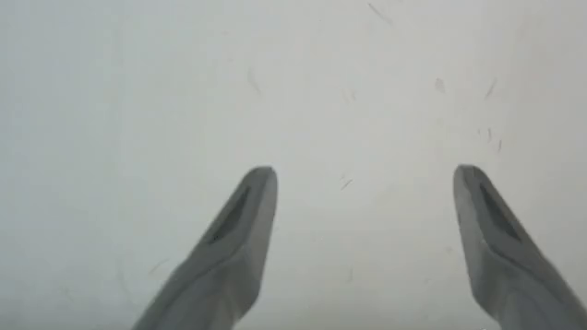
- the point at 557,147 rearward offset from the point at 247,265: 43.6 cm.
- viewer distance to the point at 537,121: 50.7 cm.
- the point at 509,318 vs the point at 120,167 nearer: The point at 509,318.
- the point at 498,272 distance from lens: 7.4 cm.
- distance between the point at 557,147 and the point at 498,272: 53.9 cm.
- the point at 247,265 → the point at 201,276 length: 1.0 cm.
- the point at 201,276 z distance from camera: 8.1 cm.
